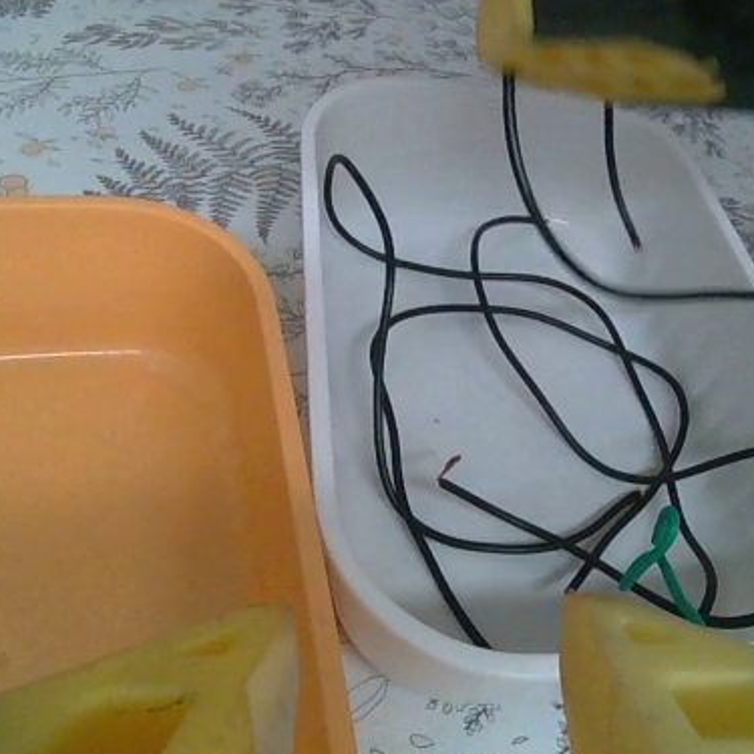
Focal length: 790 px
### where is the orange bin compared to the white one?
the orange bin is to the left of the white bin.

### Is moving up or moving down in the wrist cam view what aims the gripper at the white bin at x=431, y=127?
Up

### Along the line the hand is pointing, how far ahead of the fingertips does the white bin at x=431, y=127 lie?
27.8 cm

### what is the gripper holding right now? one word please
nothing

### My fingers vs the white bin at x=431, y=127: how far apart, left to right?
Right 0.4 cm

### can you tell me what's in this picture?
a white bin with tangled black wires and a small green twisted piece sits beside an empty-looking orange bin on a leaf-patterned cloth, with yellow gripper parts at the edges.

